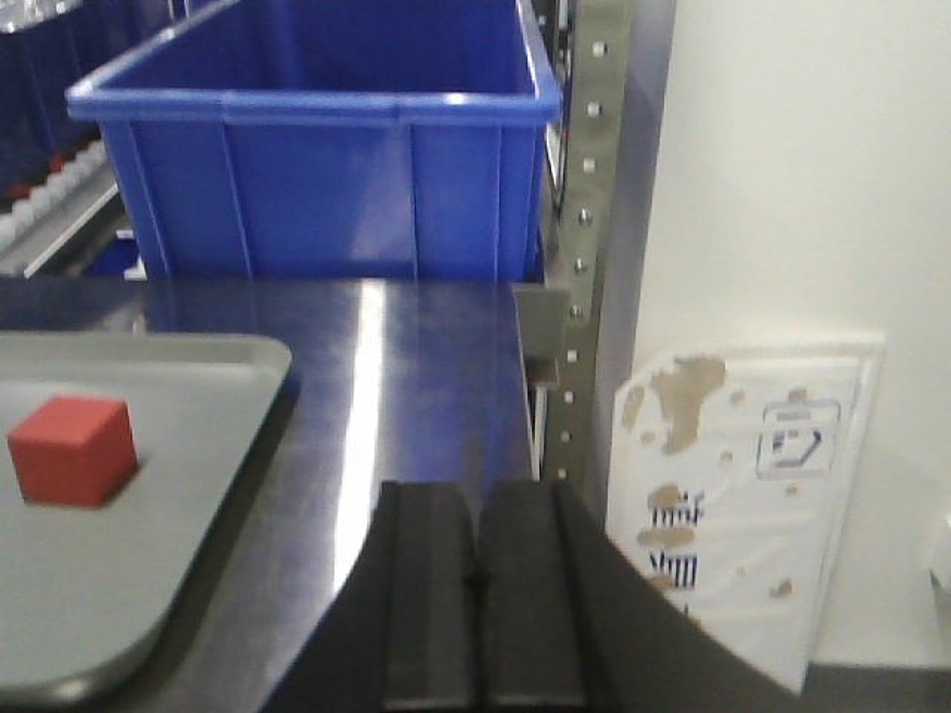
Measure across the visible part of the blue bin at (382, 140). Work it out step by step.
True span ≈ 31.5 cm
Edge pixels: (106, 140), (541, 140)
Span in the image = 541 - 106 = 435 px
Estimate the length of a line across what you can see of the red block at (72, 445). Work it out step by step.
True span ≈ 4.8 cm
Edge pixels: (72, 395), (72, 504)
Span in the image = 504 - 395 = 109 px
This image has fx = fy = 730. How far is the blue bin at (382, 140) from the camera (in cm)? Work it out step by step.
Depth = focal length * true span / span in the image = 730 * 31.5 / 435 = 52.9 cm
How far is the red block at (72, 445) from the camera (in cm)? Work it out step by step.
Depth = focal length * true span / span in the image = 730 * 4.8 / 109 = 32.1 cm
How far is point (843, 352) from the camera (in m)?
0.863
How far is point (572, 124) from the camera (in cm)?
67.3
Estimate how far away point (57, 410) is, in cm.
32.6
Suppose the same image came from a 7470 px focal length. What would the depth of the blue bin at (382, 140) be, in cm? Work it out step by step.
Depth = focal length * true span / span in the image = 7470 * 31.5 / 435 = 540.9 cm
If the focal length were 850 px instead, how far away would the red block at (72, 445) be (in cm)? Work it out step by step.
Depth = focal length * true span / span in the image = 850 * 4.8 / 109 = 37.4 cm
